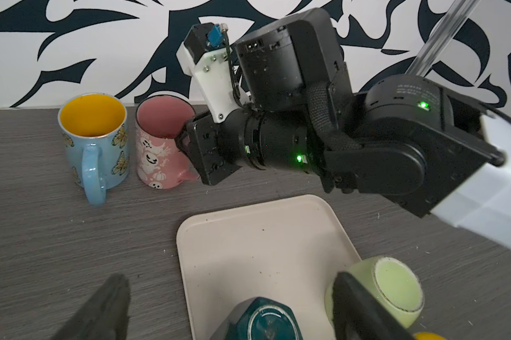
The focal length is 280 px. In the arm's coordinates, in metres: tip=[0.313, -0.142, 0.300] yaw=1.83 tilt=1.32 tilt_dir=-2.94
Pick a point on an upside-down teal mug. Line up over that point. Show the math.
Upside-down teal mug: pixel (259, 337)
Where the gripper would land: below the image
Error right in the image: about 0.065 m
Error up in the image: about 0.034 m
Image right, in the arm's axes = (cos(yaw), sin(yaw)) = (cos(1.83), sin(1.83)) = (-0.256, 0.967)
Image up, in the arm's axes = (-sin(yaw), cos(yaw)) = (-0.967, -0.256)
Move = error right * image right + error up * image up = 0.065 * (-0.256, 0.967) + 0.034 * (-0.967, -0.256) = (-0.050, 0.054) m
Target = tip + move = (0.313, -0.142) + (-0.050, 0.054) = (0.263, -0.088) m
Distance to move = sqrt((-0.050)^2 + 0.054^2) = 0.074 m
Lined up before moving (within 0.02 m)? 0.074 >= 0.02, so no
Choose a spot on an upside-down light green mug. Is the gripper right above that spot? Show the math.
Upside-down light green mug: pixel (391, 289)
Where the gripper would land: below the image
Error right in the image: about 0.223 m
Error up in the image: about 0.083 m
Image right, in the arm's axes = (cos(yaw), sin(yaw)) = (cos(1.83), sin(1.83)) = (-0.256, 0.967)
Image up, in the arm's axes = (-sin(yaw), cos(yaw)) = (-0.967, -0.256)
Move = error right * image right + error up * image up = 0.223 * (-0.256, 0.967) + 0.083 * (-0.967, -0.256) = (-0.137, 0.194) m
Target = tip + move = (0.313, -0.142) + (-0.137, 0.194) = (0.176, 0.052) m
Distance to move = sqrt((-0.137)^2 + 0.194^2) = 0.237 m
Lined up (within 0.02 m)? 0.237 >= 0.02, so no
